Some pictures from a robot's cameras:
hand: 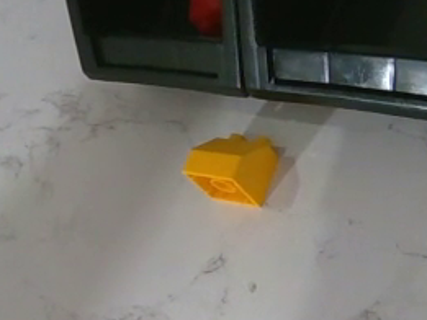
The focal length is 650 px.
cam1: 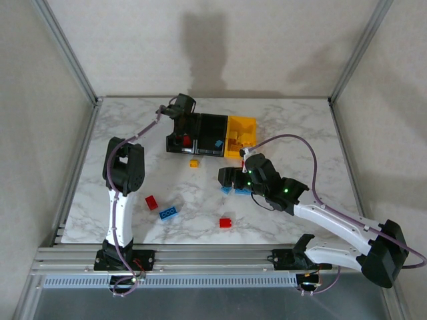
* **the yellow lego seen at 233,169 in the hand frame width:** 4.5 cm
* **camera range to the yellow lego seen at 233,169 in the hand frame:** 30.4 cm
